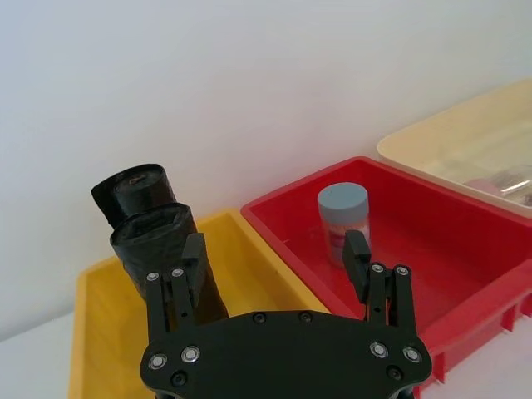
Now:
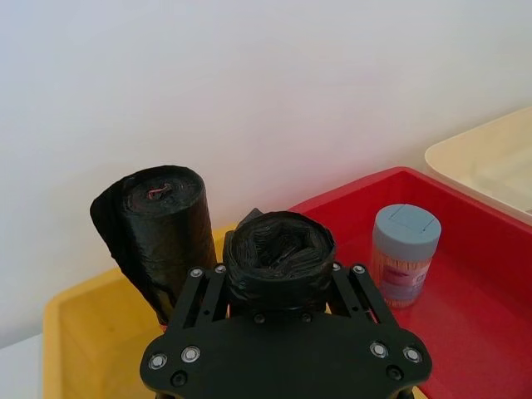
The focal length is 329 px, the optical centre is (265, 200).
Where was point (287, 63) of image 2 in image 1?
[242, 86]
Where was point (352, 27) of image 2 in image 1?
[292, 51]
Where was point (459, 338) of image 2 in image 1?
hidden
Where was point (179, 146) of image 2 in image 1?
[166, 156]
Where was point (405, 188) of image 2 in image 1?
[363, 174]
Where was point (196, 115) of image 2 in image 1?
[175, 132]
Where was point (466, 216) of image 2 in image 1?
[406, 189]
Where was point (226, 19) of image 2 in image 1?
[187, 62]
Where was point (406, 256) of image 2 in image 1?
[341, 220]
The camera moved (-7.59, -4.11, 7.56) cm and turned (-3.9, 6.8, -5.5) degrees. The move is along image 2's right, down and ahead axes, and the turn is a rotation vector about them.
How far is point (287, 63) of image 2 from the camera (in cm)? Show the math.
Same point in image 1: (242, 86)
Lens distortion: small
Without the rotation = (242, 86) rotated by (3.9, -6.8, 5.5) degrees = (214, 55)
Parallax in x = 214 - 287 = -73 px
Pixels from centre = 214 - 265 = -51 px
Depth = (focal length * move right - pixels from centre * move ahead) / parallax = (329 * (-7.59) - (-51) * 7.56) / (-73) = (-2497.11 - (-385.56)) / (-73) = -2111.55 / (-73) = 28.9 cm
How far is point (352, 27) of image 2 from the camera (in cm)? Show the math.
Same point in image 1: (292, 51)
Lens distortion: small
Without the rotation = (292, 51) rotated by (3.9, -6.8, 5.5) degrees = (269, 26)
Parallax in x = 269 - 352 = -83 px
Pixels from centre = 269 - 265 = 4 px
Depth = (focal length * move right - pixels from centre * move ahead) / parallax = (329 * (-7.59) - 4 * 7.56) / (-83) = (-2497.11 - 30.24) / (-83) = -2527.35 / (-83) = 30.4 cm
